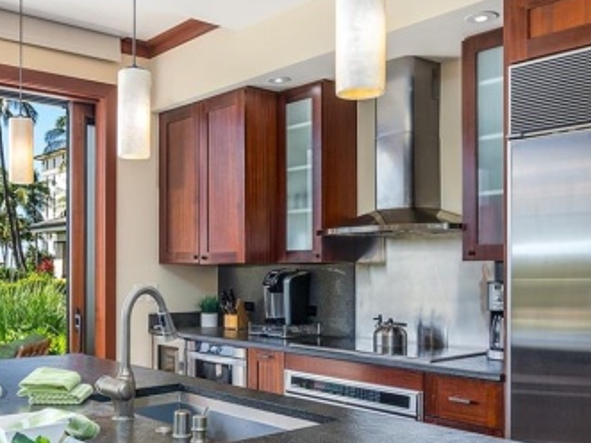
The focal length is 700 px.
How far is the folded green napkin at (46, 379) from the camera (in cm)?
221.5
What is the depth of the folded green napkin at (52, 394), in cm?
216.4
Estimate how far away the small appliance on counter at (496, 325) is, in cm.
342.4
